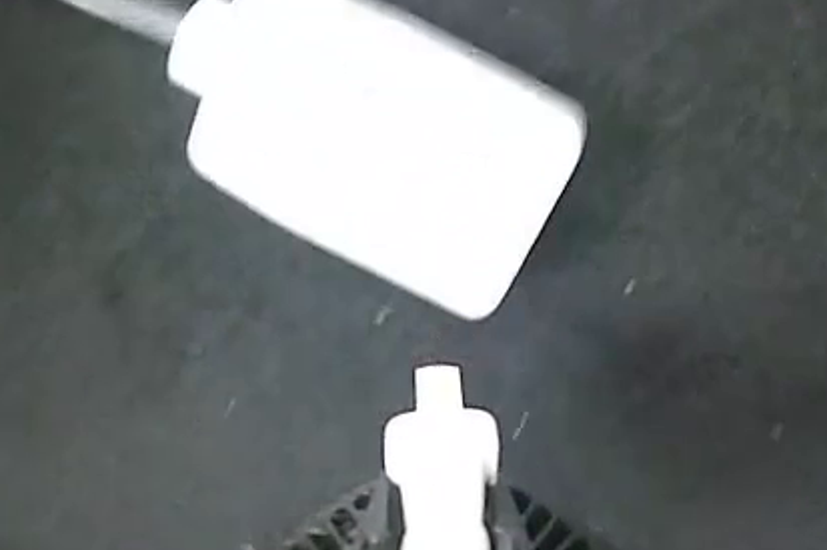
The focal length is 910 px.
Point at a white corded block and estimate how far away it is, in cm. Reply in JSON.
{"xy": [351, 123], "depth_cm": 12.8}
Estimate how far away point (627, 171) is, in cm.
14.0
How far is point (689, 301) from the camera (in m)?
0.150
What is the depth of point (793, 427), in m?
0.161
